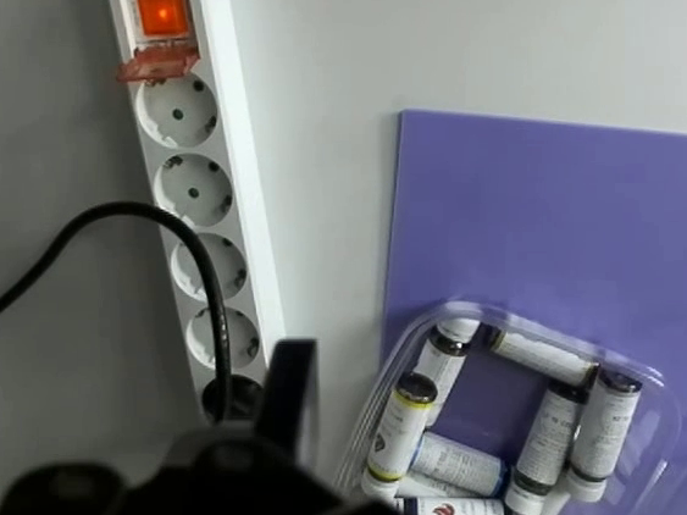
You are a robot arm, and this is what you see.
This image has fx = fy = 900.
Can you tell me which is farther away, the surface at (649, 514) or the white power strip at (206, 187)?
surface at (649, 514)
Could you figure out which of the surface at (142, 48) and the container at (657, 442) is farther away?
container at (657, 442)
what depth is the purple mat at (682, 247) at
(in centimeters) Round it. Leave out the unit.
47
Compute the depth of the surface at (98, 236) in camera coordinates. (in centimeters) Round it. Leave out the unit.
52
